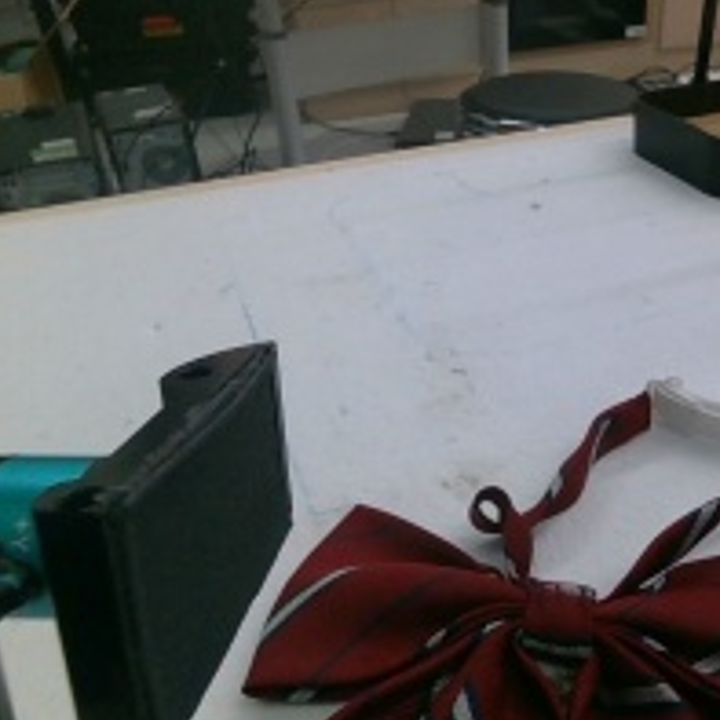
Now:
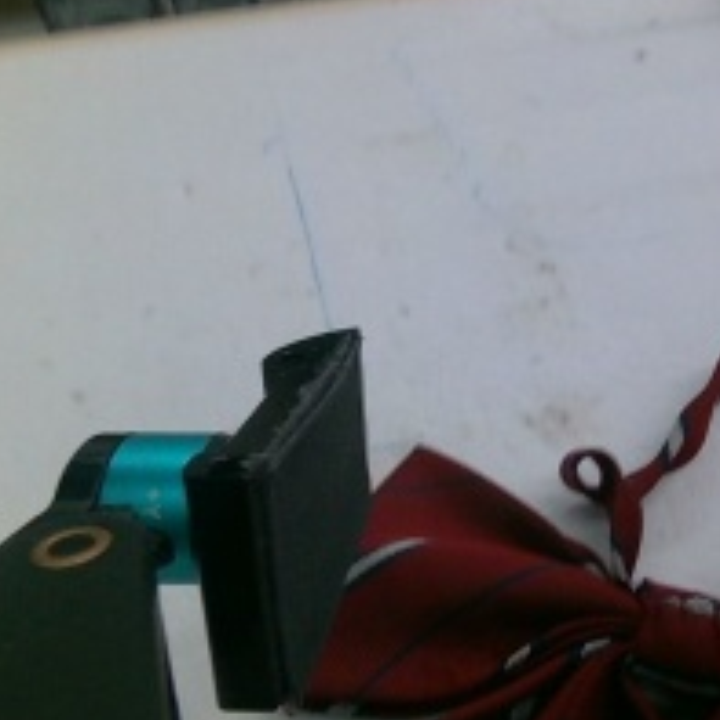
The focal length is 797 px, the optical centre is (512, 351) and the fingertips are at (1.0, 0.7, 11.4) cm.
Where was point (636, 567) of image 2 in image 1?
[528, 574]
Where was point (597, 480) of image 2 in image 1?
[496, 515]
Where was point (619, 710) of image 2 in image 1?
[513, 668]
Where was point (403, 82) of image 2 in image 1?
[339, 235]
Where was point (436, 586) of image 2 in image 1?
[373, 595]
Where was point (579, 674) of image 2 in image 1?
[482, 645]
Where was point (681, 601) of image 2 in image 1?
[556, 587]
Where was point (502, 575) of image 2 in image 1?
[424, 582]
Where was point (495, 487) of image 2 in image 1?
[420, 530]
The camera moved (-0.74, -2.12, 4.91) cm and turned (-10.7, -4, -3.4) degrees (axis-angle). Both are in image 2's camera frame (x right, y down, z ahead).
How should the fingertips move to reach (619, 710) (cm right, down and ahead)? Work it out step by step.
In image 1: (513, 668)
Lens distortion: small
Without the rotation = (513, 668) rotated by (10.7, 4, 3.4) degrees = (554, 507)
Shift in y = 507 - 710 = -203 px
Pixels from centre = 507 - 351 = 156 px
Depth = (focal length * move down - pixels from centre * move ahead) / shift = (797 * (-2.12) - 156 * 4.91) / (-203) = (-1689.64 - 765.96) / (-203) = -2455.6 / (-203) = 12.1 cm
Right of the camera = (x - centre x) * depth / focal length = (619 - 512) * 12.1 / 797 = 1.6 cm
Down from the camera = (y - centre y) * depth / focal length = (710 - 351) * 12.1 / 797 = 5.5 cm
From the fingertips = (right, down, depth) - fingertips = (1.6, 5.5, 12.1) - (1.0, 0.7, 11.4) = (0.6, 4.8, 0.7) cm
Is that point where the fingertips would close? no
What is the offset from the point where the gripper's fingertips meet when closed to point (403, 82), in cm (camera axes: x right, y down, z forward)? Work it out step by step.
In image 1: (339, 235)
Lens distortion: small, but there's too little parallax to triangulate reliably
Depth by eye ≈ 30.4 cm
Right of the camera = (x - centre x) * depth / focal length = (403 - 512) * 30.4 / 797 = -4.2 cm
Down from the camera = (y - centre y) * depth / focal length = (82 - 351) * 30.4 / 797 = -10.3 cm
From the fingertips = (right, down, depth) - fingertips = (-4.2, -10.3, 30.4) - (1.0, 0.7, 11.4) = (-5.2, -11.0, 19.0) cm
Is that point where the fingertips would close? no
